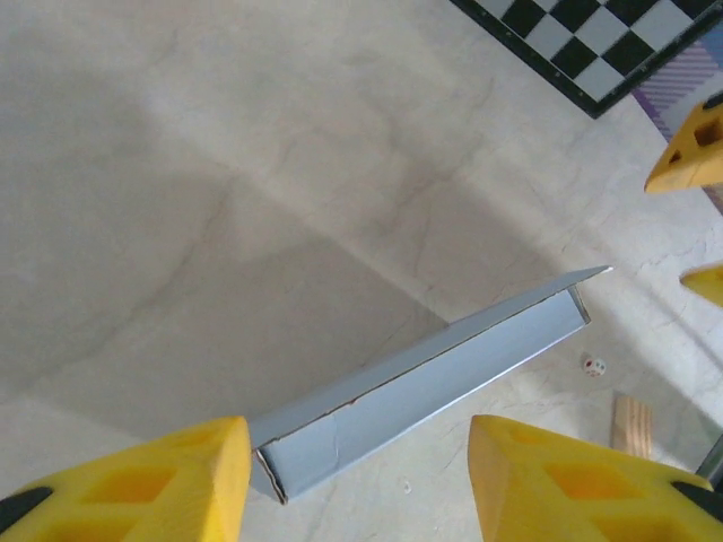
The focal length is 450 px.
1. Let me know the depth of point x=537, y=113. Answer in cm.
53.1 cm
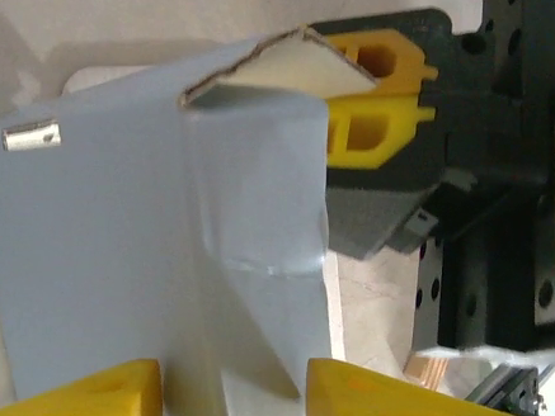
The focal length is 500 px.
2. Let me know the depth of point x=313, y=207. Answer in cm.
9.9 cm
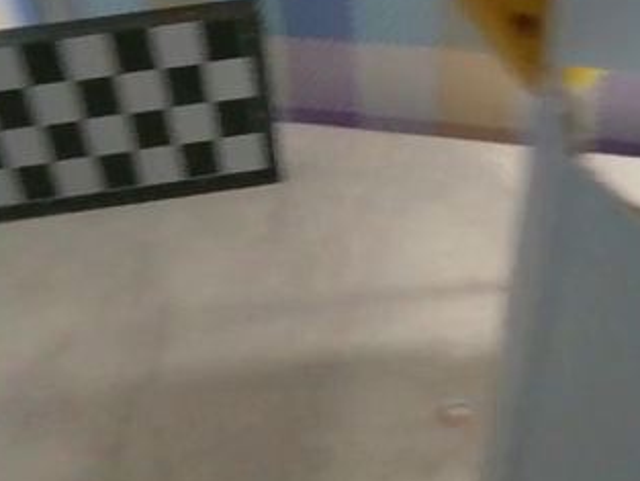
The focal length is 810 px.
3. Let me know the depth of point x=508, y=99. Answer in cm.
86.9 cm
